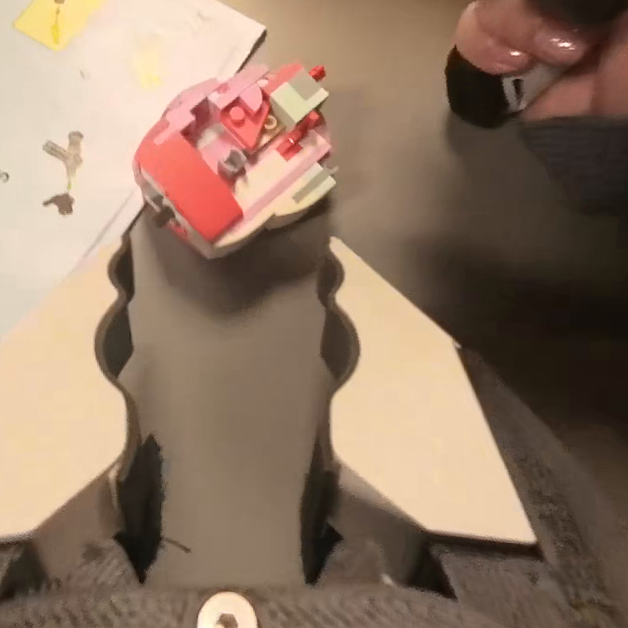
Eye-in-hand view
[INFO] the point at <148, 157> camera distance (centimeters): 14.4
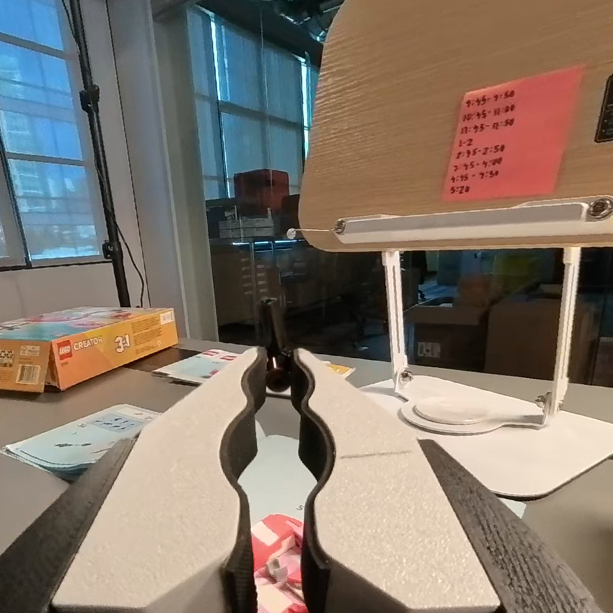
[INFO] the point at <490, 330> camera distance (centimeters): 275.5
